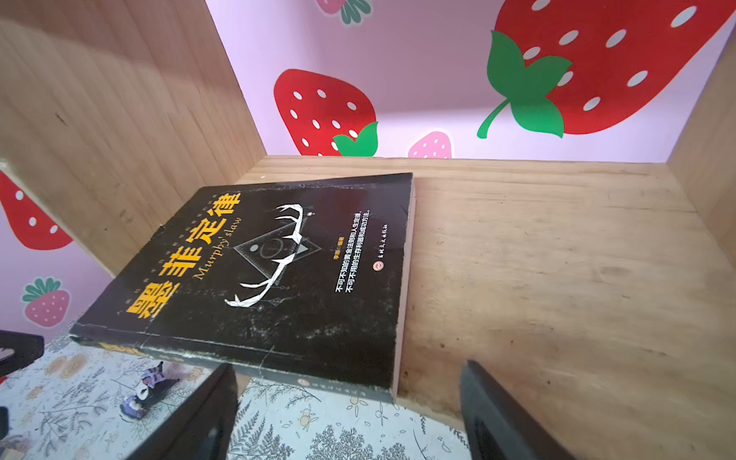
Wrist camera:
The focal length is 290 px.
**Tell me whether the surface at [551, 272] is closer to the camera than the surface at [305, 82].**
yep

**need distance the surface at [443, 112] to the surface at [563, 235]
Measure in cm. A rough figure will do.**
24

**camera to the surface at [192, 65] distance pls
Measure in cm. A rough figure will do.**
25

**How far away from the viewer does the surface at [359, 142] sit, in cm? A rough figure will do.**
45

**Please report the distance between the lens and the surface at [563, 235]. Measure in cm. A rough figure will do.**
18

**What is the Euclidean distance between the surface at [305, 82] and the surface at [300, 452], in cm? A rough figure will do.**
45

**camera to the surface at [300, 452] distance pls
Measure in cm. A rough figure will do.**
31

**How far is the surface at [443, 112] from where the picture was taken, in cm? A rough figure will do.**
37

